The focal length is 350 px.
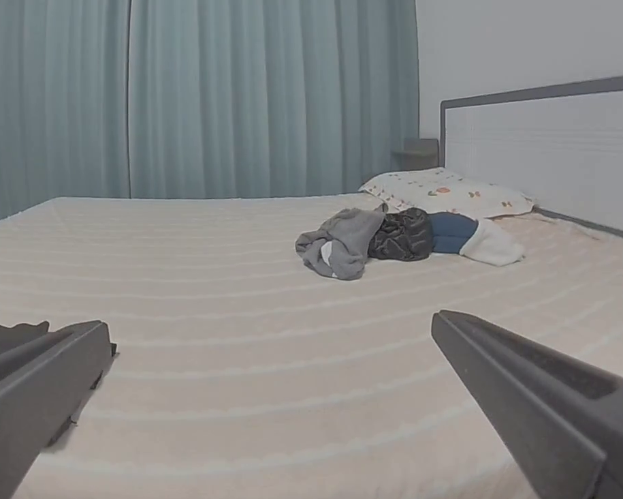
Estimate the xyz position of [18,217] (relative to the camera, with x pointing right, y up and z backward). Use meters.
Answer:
(-1.146, 0.059, -1.126)

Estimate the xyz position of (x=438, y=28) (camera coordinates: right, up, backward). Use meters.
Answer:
(0.712, 1.102, -1.582)

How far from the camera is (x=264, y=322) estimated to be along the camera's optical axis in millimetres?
600

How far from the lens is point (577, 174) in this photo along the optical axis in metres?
0.980

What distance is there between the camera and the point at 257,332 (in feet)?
1.872

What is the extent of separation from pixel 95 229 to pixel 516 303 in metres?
1.174

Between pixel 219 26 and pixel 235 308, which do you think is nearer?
pixel 235 308

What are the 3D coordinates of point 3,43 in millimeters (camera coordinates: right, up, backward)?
(-1812, 1093, -1343)

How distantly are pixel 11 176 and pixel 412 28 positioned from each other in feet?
8.380

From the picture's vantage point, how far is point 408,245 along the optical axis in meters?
0.870

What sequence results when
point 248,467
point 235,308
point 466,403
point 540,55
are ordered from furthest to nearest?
point 540,55
point 235,308
point 466,403
point 248,467

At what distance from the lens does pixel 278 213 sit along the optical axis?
1367mm

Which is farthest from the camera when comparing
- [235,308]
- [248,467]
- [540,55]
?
[540,55]

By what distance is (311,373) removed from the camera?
47.8 centimetres

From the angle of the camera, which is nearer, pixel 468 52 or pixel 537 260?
pixel 537 260

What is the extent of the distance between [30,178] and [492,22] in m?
2.493

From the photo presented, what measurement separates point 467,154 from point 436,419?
1.422 metres

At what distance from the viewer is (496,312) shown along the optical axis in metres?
0.608

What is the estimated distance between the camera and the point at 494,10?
3.821ft

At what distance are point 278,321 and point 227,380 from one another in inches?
6.49

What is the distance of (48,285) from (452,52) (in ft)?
6.087

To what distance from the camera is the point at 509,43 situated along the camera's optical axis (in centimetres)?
114.1

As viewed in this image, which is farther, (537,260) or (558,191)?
(558,191)
